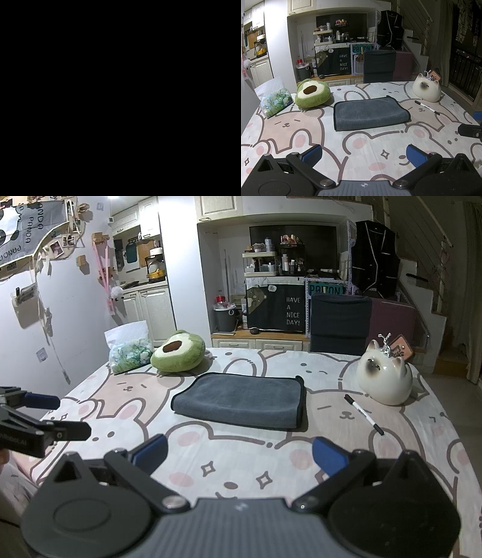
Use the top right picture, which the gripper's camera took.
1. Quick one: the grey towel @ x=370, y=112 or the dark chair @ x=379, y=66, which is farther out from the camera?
dark chair
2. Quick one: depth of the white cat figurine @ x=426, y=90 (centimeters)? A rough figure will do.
60
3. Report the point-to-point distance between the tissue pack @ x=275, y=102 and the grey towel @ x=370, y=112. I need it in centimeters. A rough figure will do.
46
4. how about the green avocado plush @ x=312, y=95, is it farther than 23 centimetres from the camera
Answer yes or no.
Yes.
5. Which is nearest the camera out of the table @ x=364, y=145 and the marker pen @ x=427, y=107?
table
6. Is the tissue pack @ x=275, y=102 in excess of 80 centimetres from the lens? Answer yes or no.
No.
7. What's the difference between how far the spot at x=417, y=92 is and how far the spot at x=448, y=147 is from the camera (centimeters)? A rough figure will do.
30
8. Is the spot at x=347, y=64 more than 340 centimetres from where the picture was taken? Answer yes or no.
No.
